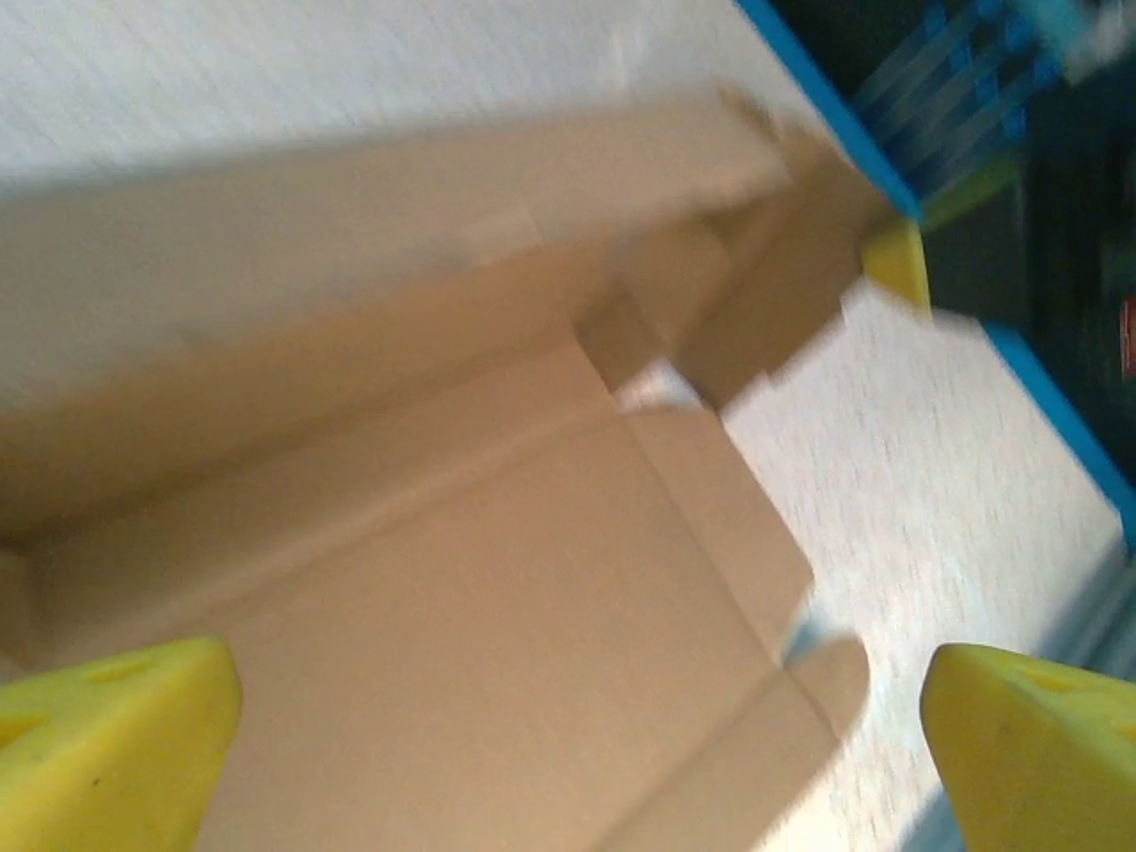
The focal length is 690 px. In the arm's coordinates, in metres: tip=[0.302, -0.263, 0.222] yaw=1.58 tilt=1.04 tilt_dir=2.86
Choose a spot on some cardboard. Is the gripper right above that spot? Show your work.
Cardboard: at (503, 599)
Spot straight below the gripper: (339, 756)
Error right in the image ≈ 0.061 m
Error up in the image ≈ 0.066 m
Image right, in the arm's axes = (cos(yaw), sin(yaw)) = (cos(1.58), sin(1.58)) = (-0.009, 1.000)
Image up, in the arm's axes = (-sin(yaw), cos(yaw)) = (-1.000, -0.009)
Move = error right × image right + error up × image up = 0.061 × (-0.009, 1.000) + 0.066 × (-1.000, -0.009) = (-0.067, 0.060) m
Goal = tip + move = (0.302, -0.263) + (-0.067, 0.060) = (0.235, -0.203) m
Length of the move = √((-0.067)² + 0.060²) = 0.090 m
Lined up (within 0.02 m)? 0.090 ≥ 0.02, so no
